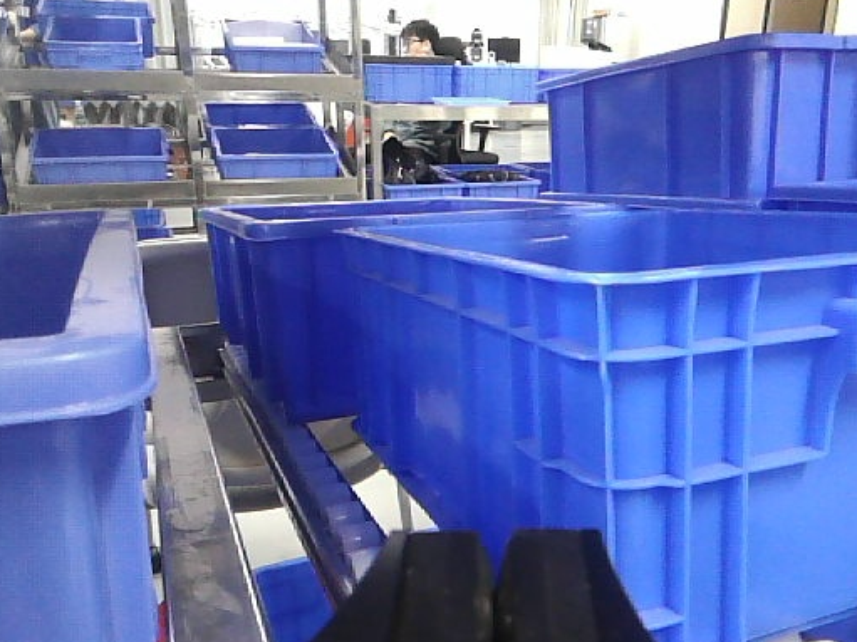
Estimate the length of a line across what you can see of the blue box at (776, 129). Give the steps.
Actual span ≈ 14.5 cm
Edges: (764, 35), (783, 183)
Apparent span = √((783 − 764)² + (183 − 35)²) = 149 px
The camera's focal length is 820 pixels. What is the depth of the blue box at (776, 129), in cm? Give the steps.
Distance = focal length × actual span ÷ apparent span = 820 × 14.5 ÷ 149 = 79.8 cm
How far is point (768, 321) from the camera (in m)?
0.30
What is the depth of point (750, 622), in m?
0.33
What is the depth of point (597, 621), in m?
0.09
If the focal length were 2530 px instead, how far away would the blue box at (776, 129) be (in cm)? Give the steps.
Distance = focal length × actual span ÷ apparent span = 2530 × 14.5 ÷ 149 = 246.2 cm
